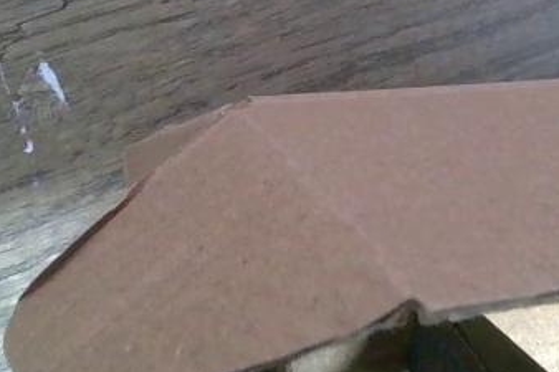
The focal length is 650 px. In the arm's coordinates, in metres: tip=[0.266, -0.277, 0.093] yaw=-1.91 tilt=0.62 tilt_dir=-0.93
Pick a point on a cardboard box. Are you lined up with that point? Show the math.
Cardboard box: at (293, 228)
Where the gripper would land if lowered straight down: (298, 331)
Error right in the image ≈ -0.010 m
Error up in the image ≈ 0.019 m
Image right, in the arm's axes = (cos(yaw), sin(yaw)) = (cos(-1.91), sin(-1.91)) = (-0.333, -0.943)
Image up, in the arm's axes = (-sin(yaw), cos(yaw)) = (0.943, -0.333)
Move = error right × image right + error up × image up = -0.010 × (-0.333, -0.943) + 0.019 × (0.943, -0.333) = (0.021, 0.003) m
Target = tip + move = (0.266, -0.277) + (0.021, 0.003) = (0.287, -0.274) m
Distance to move = √(0.021² + 0.003²) = 0.021 m
Lined up (within 0.02 m)? 0.021 ≥ 0.02, so no
